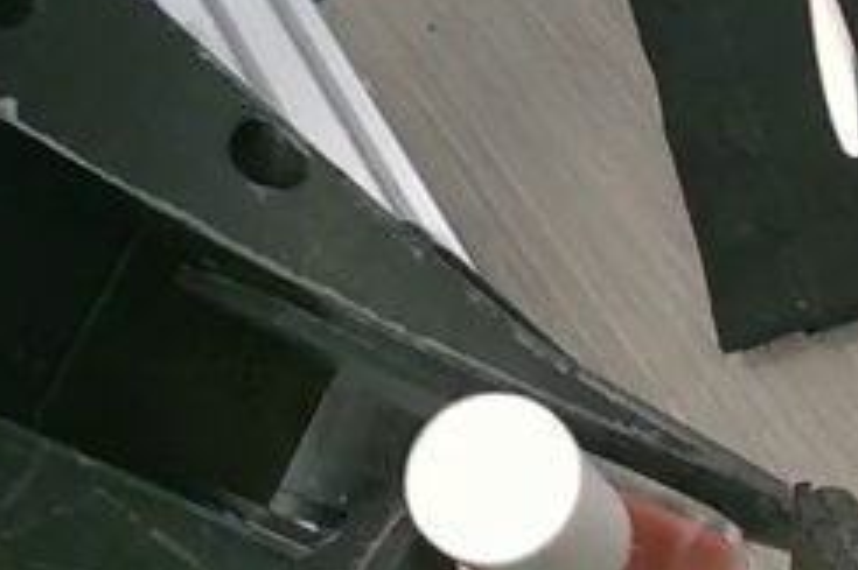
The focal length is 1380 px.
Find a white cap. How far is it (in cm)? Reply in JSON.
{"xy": [506, 491], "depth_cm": 12.0}
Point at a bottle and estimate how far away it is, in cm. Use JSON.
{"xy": [576, 547], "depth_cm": 12.8}
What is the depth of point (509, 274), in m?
0.57
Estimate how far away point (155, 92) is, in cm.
14.5
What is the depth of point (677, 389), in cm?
52.5
